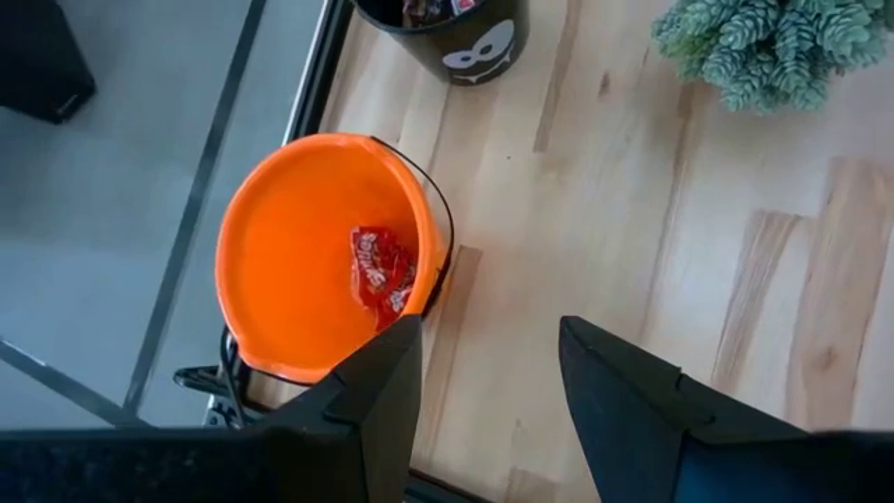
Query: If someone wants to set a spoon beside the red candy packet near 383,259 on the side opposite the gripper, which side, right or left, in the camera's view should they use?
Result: Left
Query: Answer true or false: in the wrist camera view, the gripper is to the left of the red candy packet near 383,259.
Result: False
